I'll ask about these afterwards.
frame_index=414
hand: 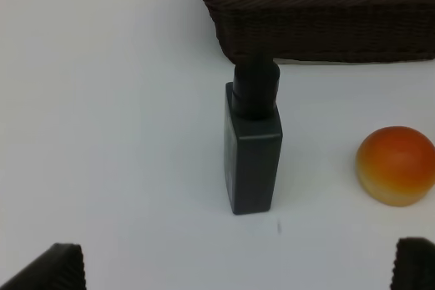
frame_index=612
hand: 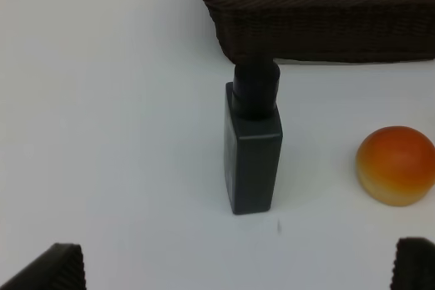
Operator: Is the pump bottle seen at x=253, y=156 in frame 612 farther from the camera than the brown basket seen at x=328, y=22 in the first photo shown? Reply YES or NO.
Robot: NO
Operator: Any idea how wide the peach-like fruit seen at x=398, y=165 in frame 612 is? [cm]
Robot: 7
